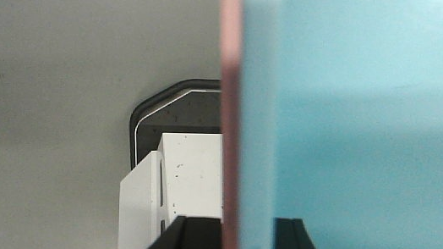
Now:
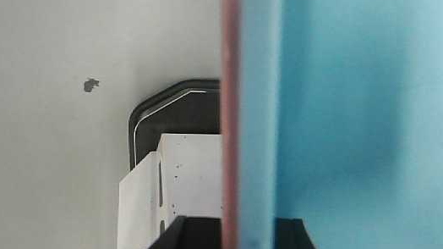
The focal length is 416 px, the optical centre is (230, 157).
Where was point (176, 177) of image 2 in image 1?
[176, 176]
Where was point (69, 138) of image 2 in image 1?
[70, 138]
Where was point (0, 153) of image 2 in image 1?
[0, 153]
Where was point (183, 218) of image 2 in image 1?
on the gripper
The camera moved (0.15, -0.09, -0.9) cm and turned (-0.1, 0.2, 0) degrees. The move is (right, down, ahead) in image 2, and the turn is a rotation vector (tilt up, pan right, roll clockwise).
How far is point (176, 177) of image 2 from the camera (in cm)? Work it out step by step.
Same point in image 1: (176, 176)
Lens distortion: small
Without the rotation = (176, 176) rotated by (0.1, -0.2, 0) degrees = (175, 175)
Parallax in y = 175 - 177 = -2 px, too small to triangulate
Estimated depth: about 88.5 cm
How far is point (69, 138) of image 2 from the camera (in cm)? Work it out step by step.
Same point in image 1: (70, 138)
Lens distortion: small
Without the rotation = (70, 138) rotated by (0.1, -0.2, 0) degrees = (68, 137)
Parallax in x = 68 - 69 = -1 px, too small to triangulate
Estimated depth: about 97.8 cm
